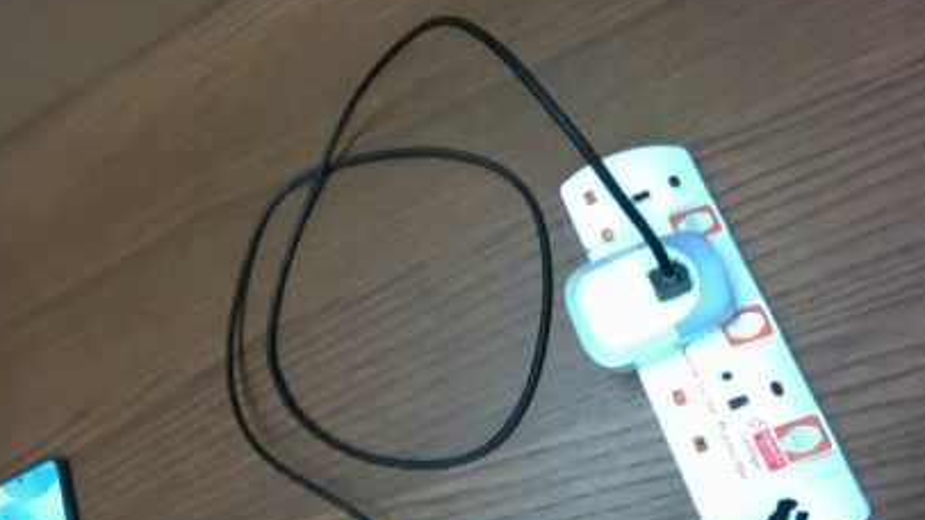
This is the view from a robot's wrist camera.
Prompt: Would a coin placed midway between the plug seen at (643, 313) and the phone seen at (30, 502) be on the left of the phone in the photo?
Response: no

Prompt: To keep a tool well away from the plug, on which side of the phone should it wait, left or right in the image?
Response: left

Prompt: If you ran a tape measure from the lens to each object, which of the plug or the phone would give the smaller reading?
Response: the plug

Prompt: If you ran a tape measure from the lens to each object, which of the plug or the phone would give the smaller reading?
Response: the plug

